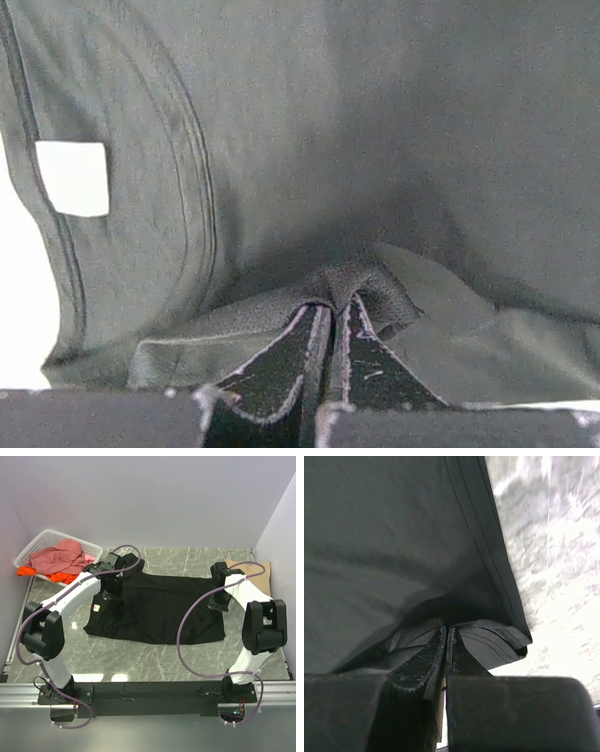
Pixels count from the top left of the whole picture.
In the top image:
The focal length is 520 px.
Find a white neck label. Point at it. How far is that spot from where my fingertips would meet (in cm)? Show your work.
Where the fingertips would meet: pixel (339, 302), depth ~ 14.9 cm
White neck label: pixel (75, 178), depth ~ 23.0 cm
Ahead = object depth - fingertip depth = 23.0 - 14.9 = 8.1 cm
Right of the fingertips ~ -12.1 cm
Down from the fingertips ~ -4.6 cm
Straight-line distance = sqrt(ahead**2 + right**2 + down**2) = sqrt(8.1**2 + (-12.1)**2 + (-4.6)**2) = 15.3 cm
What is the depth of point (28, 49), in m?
0.208
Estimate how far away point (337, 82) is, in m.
0.225
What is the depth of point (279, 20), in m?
0.212
